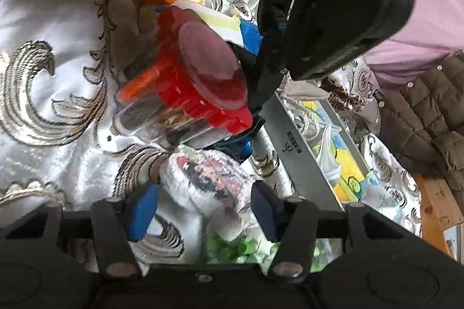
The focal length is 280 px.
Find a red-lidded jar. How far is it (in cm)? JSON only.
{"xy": [190, 99], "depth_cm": 16.1}
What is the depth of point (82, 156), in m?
0.14
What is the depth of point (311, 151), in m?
0.27
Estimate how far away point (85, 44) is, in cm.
16.9
